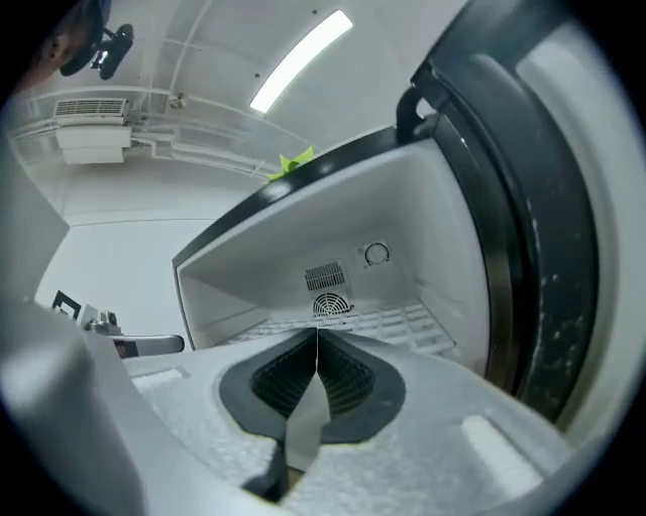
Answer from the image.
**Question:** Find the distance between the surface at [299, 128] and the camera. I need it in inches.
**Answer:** about 92.2 inches

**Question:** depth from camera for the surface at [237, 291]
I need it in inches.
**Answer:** about 12.3 inches

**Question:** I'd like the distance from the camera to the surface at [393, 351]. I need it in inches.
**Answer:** about 2.7 inches

